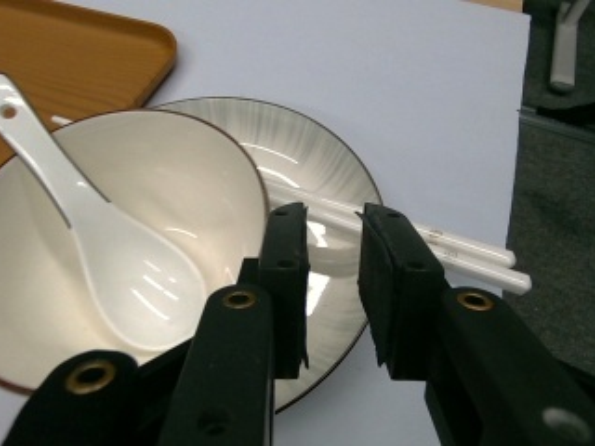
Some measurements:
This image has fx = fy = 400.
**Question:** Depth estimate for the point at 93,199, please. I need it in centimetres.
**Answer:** Somewhere near 16.7 centimetres.

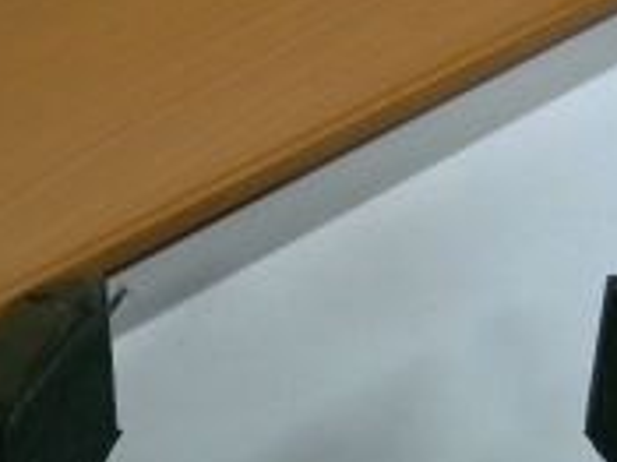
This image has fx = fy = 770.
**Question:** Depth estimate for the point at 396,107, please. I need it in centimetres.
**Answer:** Somewhere near 15.1 centimetres.

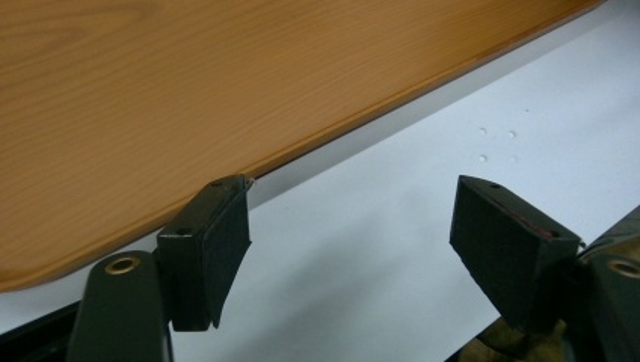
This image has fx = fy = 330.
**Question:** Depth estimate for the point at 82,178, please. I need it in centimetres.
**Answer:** Somewhere near 13.6 centimetres.

